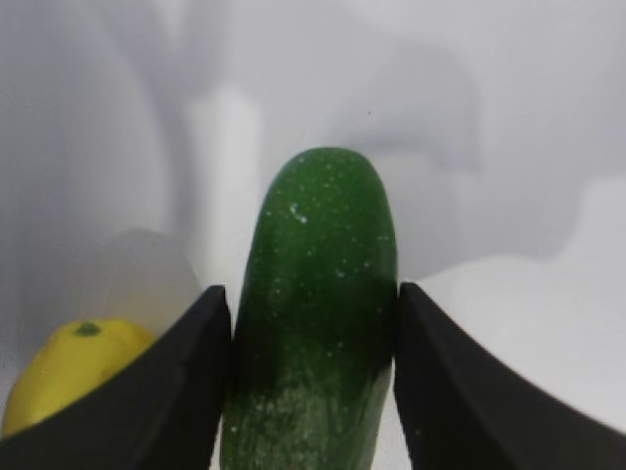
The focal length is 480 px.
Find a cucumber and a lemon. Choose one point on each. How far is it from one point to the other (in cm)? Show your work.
Cucumber: at (311, 364), depth ≈ 10.6 cm
Lemon: at (83, 352), depth ≈ 13.4 cm
Gap in the image plane ≈ 6.3 cm
Depth gap = 13.4 - 10.6 = 2.8 cm
Distance = sqrt(gap in the image plane^2 + depth gap^2) = sqrt(6.3^2 + 2.8^2) = 6.9 cm
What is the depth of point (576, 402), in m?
0.137
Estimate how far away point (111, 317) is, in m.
0.168
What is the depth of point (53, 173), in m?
0.166
